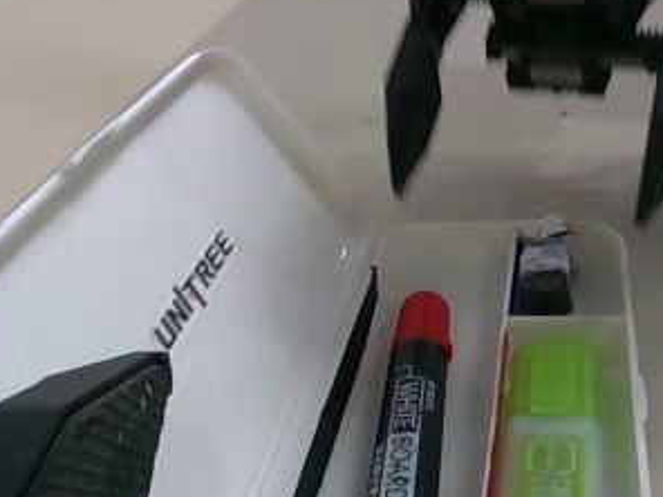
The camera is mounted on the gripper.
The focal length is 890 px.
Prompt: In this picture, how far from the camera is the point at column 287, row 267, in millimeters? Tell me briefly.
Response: Roughly 286 millimeters from the viewpoint.

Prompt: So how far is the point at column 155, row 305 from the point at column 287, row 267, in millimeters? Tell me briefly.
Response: Close to 64 millimeters.

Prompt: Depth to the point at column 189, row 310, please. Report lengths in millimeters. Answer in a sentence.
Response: The depth is 241 millimeters.

